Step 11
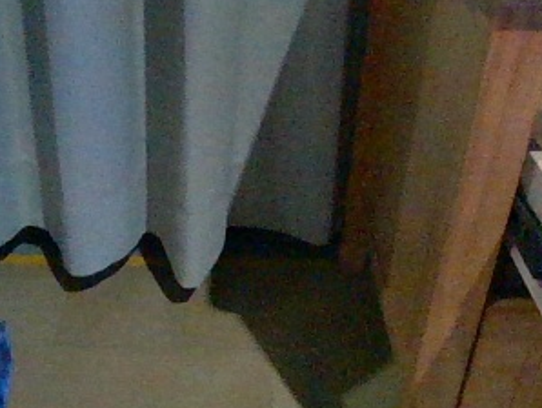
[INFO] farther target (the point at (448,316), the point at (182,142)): the point at (182,142)
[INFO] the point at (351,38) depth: 803mm
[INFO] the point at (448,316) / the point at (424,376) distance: 58mm
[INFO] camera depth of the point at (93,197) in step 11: 820mm
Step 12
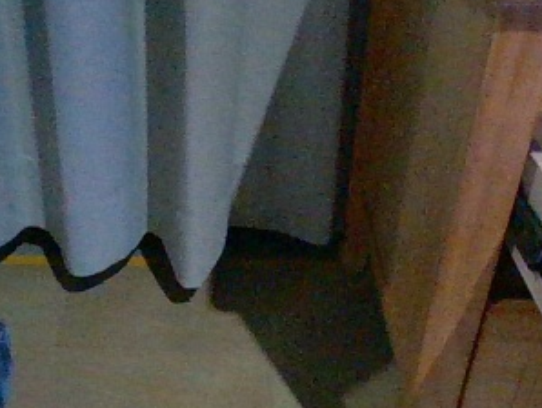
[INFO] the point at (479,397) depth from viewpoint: 557mm
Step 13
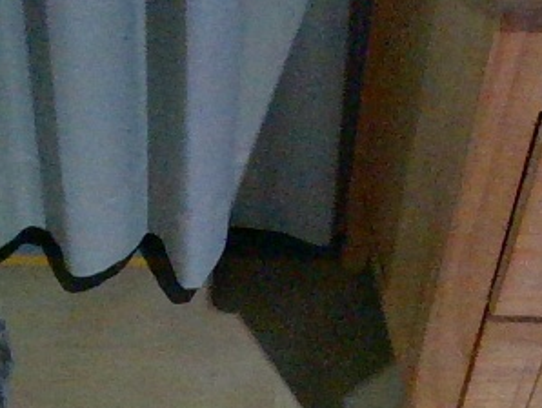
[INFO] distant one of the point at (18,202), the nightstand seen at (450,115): the point at (18,202)
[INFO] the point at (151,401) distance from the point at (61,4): 416mm
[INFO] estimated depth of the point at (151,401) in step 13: 766mm
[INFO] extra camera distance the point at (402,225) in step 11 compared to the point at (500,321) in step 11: 79mm
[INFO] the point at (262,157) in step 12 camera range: 895mm
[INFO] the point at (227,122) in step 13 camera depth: 780mm
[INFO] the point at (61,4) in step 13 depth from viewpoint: 691mm
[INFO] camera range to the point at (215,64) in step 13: 730mm
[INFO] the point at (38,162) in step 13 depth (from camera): 861mm
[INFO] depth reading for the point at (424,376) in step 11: 538mm
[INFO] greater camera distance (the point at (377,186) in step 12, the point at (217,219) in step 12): the point at (217,219) in step 12
